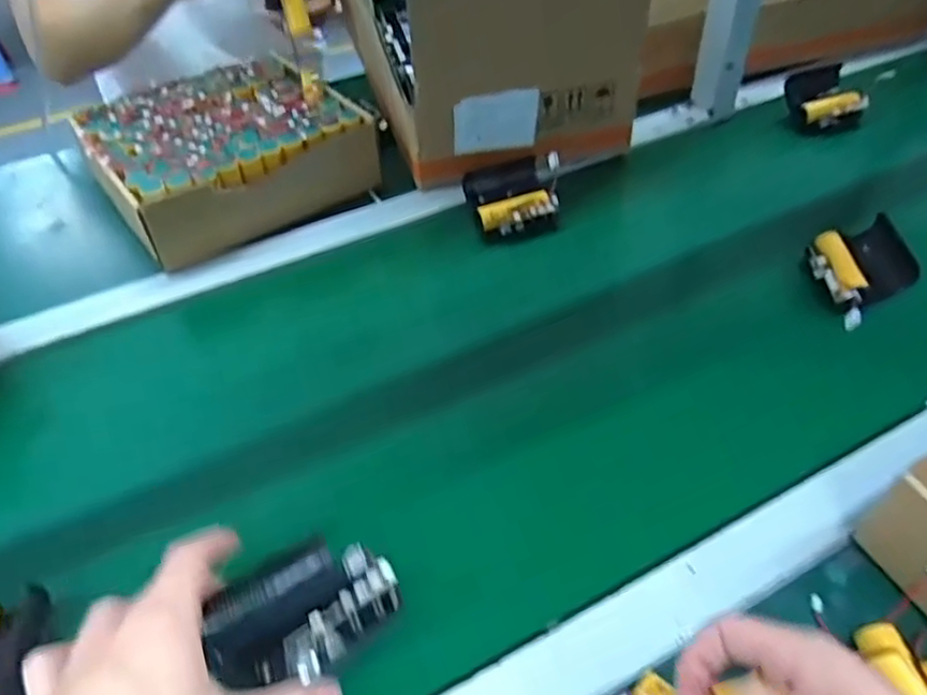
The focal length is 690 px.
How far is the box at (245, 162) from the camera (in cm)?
71.0
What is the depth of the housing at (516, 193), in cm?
68.2
